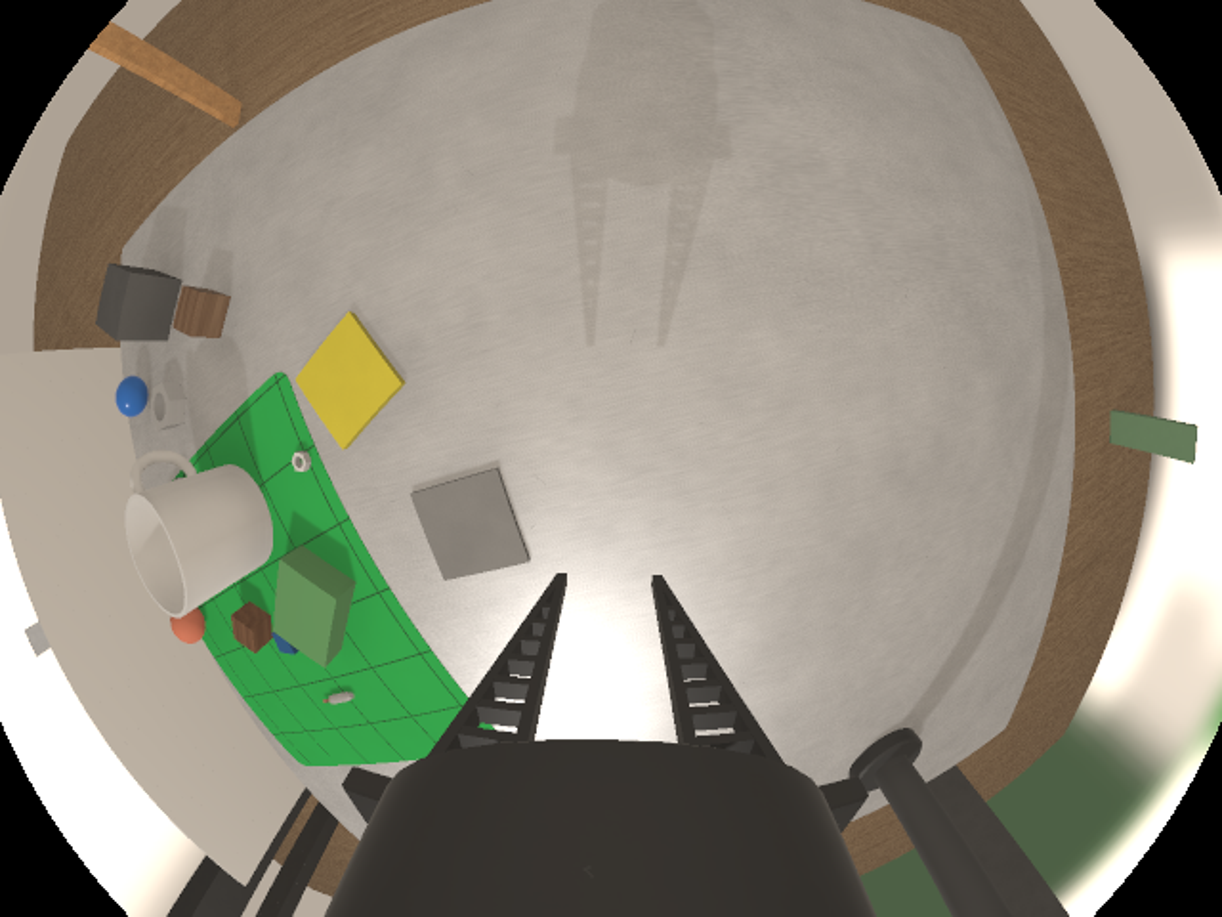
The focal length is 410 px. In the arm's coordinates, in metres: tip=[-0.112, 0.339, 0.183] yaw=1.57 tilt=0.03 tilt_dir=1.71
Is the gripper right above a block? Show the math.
Block: pixel (312, 604)
Where the gripper would land: (606, 509)
Error right in the image ~ -0.206 m
Error up in the image ~ -0.070 m
Image right, in the arm's axes = (cos(yaw), sin(yaw)) = (cos(1.57), sin(1.57)) = (0.001, 1.000)
Image up, in the arm's axes = (-sin(yaw), cos(yaw)) = (-1.000, 0.001)
Move = error right * image right + error up * image up = -0.206 * (0.001, 1.000) + (-0.070) * (-1.000, 0.001) = (0.070, -0.206) m
Goal = tip + move = (-0.112, 0.339) + (0.070, -0.206) = (-0.042, 0.133) m
Distance to move = sqrt(0.070**2 + (-0.206)**2) = 0.218 m
Lined up (within 0.02 m)? 0.218 >= 0.02, so no
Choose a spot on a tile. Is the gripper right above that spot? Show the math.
Tile: pixel (470, 526)
Where the gripper would land: (606, 509)
Error right in the image ~ -0.083 m
Error up in the image ~ -0.011 m
Image right, in the arm's axes = (cos(yaw), sin(yaw)) = (cos(1.57), sin(1.57)) = (0.001, 1.000)
Image up, in the arm's axes = (-sin(yaw), cos(yaw)) = (-1.000, 0.001)
Move = error right * image right + error up * image up = -0.083 * (0.001, 1.000) + (-0.011) * (-1.000, 0.001) = (0.011, -0.083) m
Goal = tip + move = (-0.112, 0.339) + (0.011, -0.083) = (-0.101, 0.256) m
Distance to move = sqrt(0.011**2 + (-0.083)**2) = 0.084 m
Lined up (within 0.02 m)? 0.084 >= 0.02, so no
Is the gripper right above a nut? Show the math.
Nut: pixel (304, 457)
Where the gripper would land: (606, 509)
Error right in the image ~ -0.205 m
Error up in the image ~ 0.030 m
Image right, in the arm's axes = (cos(yaw), sin(yaw)) = (cos(1.57), sin(1.57)) = (0.001, 1.000)
Image up, in the arm's axes = (-sin(yaw), cos(yaw)) = (-1.000, 0.001)
Move = error right * image right + error up * image up = -0.205 * (0.001, 1.000) + 0.030 * (-1.000, 0.001) = (-0.030, -0.205) m
Goal = tip + move = (-0.112, 0.339) + (-0.030, -0.205) = (-0.142, 0.134) m
Distance to move = sqrt((-0.030)**2 + (-0.205)**2) = 0.207 m
Lined up (within 0.02 m)? 0.207 >= 0.02, so no
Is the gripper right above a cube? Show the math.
Cube: pixel (201, 312)
Where the gripper would land: (606, 509)
Error right in the image ~ -0.301 m
Error up in the image ~ 0.142 m
Image right, in the arm's axes = (cos(yaw), sin(yaw)) = (cos(1.57), sin(1.57)) = (0.001, 1.000)
Image up, in the arm's axes = (-sin(yaw), cos(yaw)) = (-1.000, 0.001)
Move = error right * image right + error up * image up = -0.301 * (0.001, 1.000) + 0.142 * (-1.000, 0.001) = (-0.142, -0.301) m
Goal = tip + move = (-0.112, 0.339) + (-0.142, -0.301) = (-0.254, 0.038) m
Distance to move = sqrt((-0.142)**2 + (-0.301)**2) = 0.333 m
Lined up (within 0.02 m)? 0.333 >= 0.02, so no
